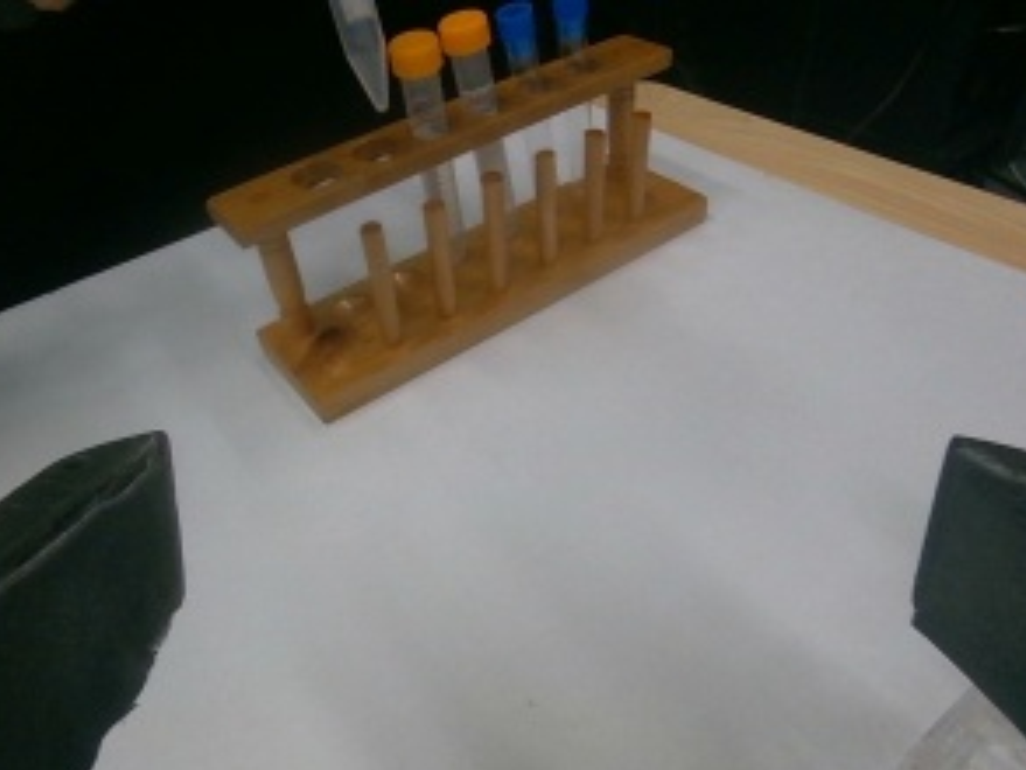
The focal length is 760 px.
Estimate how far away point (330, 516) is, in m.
0.30
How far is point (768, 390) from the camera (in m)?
0.32
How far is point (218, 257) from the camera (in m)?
0.45
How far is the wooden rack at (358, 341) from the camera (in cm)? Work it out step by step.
Real span ≈ 19.6 cm
Opposite edges: (276, 306), (646, 156)
Span in the image = √((646 - 276)² + (306 - 156)²) = 399 px
Distance = focal length · real span / span in the image = 760 · 19.6 / 399 = 37.3 cm
